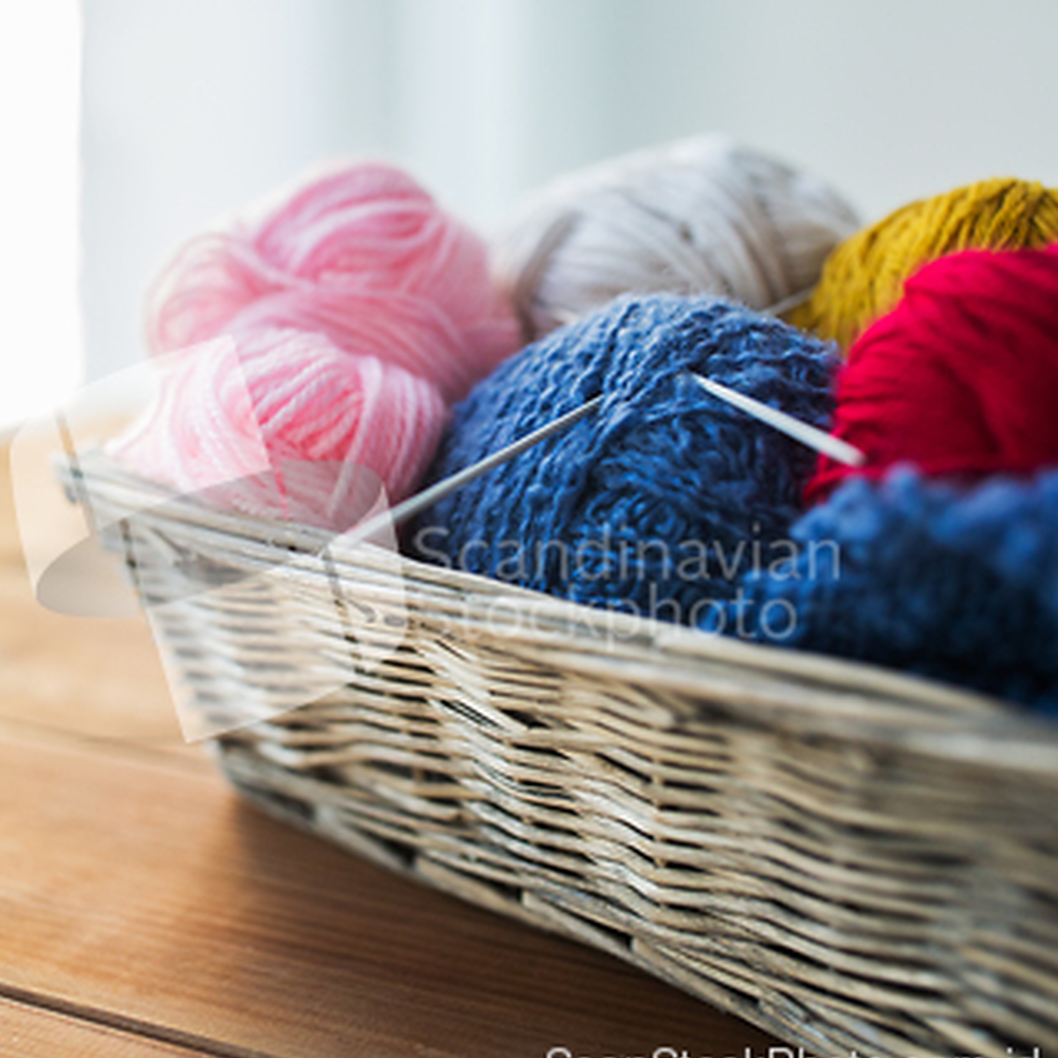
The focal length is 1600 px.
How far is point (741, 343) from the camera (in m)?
0.364
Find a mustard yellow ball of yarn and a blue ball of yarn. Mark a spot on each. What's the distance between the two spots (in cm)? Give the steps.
Mustard yellow ball of yarn: pixel (930, 240), depth ≈ 40.9 cm
Blue ball of yarn: pixel (631, 459), depth ≈ 35.2 cm
Gap in the image plane ≈ 10.2 cm
Depth gap = 40.9 - 35.2 = 5.7 cm
Distance = √(gap in the image plane² + depth gap²) = √(10.2² + 5.7²) = 11.7 cm
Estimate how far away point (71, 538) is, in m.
0.431
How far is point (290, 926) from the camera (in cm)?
38.7
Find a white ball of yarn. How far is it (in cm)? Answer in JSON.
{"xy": [668, 233], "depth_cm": 46.9}
